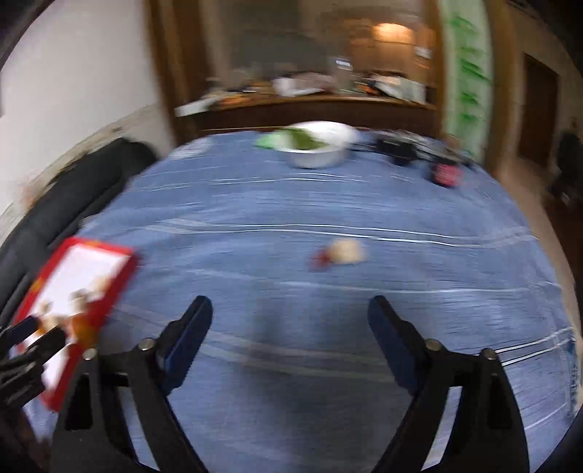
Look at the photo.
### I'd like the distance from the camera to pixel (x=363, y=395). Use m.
Its depth is about 0.125 metres.

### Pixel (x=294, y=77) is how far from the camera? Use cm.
Looks like 80.6 centimetres.

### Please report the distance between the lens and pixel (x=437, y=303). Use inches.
About 6.6 inches from the camera.

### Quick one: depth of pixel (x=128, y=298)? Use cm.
About 22.0 centimetres.

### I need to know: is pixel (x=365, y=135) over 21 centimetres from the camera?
yes

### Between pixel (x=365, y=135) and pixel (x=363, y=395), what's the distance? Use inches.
Estimated: 20.7 inches.

